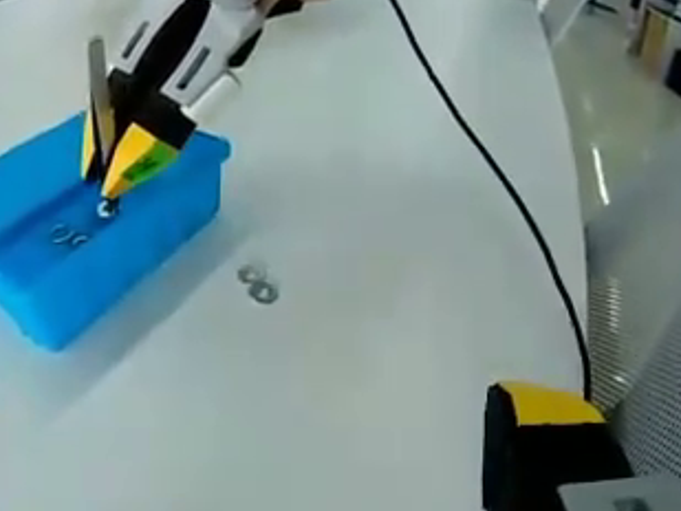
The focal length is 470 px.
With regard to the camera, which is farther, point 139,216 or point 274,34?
point 274,34

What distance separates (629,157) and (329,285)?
9.458 feet

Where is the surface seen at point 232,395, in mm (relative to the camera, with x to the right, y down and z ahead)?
(-49, 68, 213)

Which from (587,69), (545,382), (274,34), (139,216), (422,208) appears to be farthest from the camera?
(587,69)

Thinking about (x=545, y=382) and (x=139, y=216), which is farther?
(x=545, y=382)

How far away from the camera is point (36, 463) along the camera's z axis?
0.521 ft

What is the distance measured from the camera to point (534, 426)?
94 mm

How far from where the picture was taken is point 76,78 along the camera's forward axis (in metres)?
0.445

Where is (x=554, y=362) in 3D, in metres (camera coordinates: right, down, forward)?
(0.132, 0.067, 0.257)

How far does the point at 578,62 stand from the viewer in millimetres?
3806

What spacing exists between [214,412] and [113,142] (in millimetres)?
156

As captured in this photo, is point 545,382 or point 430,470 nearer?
point 430,470

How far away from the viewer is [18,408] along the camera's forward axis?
0.572ft

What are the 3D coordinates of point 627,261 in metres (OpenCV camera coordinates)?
(0.228, 0.014, 0.317)

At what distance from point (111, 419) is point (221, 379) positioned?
0.057m

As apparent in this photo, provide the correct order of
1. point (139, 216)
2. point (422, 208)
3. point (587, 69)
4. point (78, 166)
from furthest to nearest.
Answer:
1. point (587, 69)
2. point (422, 208)
3. point (78, 166)
4. point (139, 216)

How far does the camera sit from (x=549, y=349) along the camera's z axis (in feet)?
0.870

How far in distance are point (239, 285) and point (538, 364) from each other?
18.5 centimetres

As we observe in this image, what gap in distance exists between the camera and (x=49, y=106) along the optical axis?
15.24 inches

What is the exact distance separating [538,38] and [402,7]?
32.9 centimetres

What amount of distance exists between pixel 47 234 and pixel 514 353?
11.83 inches

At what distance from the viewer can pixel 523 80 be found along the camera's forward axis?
0.645 metres

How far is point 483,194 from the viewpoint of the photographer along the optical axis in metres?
0.380
